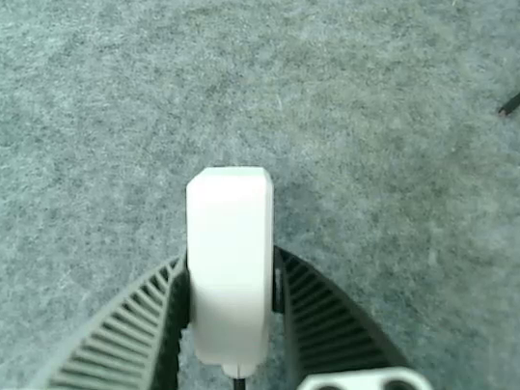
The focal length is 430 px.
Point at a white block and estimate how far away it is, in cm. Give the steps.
Position in the image: (229, 199)
Endpoints: (189, 272), (271, 272)
Apparent size = 271 - 189 = 82 px
Physical size ~ 2.2 cm
Distance = focal length * physical size / apparent size = 430 * 2.2 / 82 = 11.5 cm
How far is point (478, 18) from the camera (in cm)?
20.7
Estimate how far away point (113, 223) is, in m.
0.172
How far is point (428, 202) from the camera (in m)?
0.176
